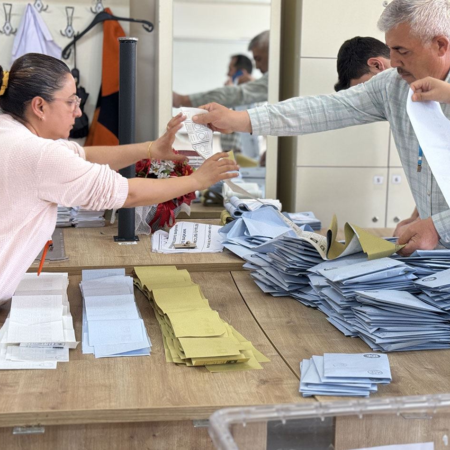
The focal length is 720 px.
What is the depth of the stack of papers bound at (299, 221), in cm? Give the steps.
Endpoints: (282, 213), (321, 224)
True size ≈ 17.6 cm
Size in the image = √((321 − 282)² + (224 − 213)²) = 41 px
Depth = focal length × true size / size in the image = 720 × 17.6 / 41 = 309.1 cm
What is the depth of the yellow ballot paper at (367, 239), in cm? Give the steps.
Endpoints: (332, 218), (400, 249)
True size ≈ 21.2 cm
Size in the image = √((400 − 332)² + (249 − 218)²) = 75 px
Depth = focal length × true size / size in the image = 720 × 21.2 / 75 = 203.5 cm
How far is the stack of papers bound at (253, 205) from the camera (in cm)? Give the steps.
Endpoints: (225, 207), (278, 200)
True size ≈ 22.8 cm
Size in the image = √((278 − 225)² + (207 − 200)²) = 53 px
Depth = focal length × true size / size in the image = 720 × 22.8 / 53 = 309.7 cm
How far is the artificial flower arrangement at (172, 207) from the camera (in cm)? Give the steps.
Endpoints: (165, 160), (165, 230)
True size ≈ 29.0 cm
Size in the image = 230 − 160 = 70 px
Depth = focal length × true size / size in the image = 720 × 29.0 / 70 = 298.3 cm
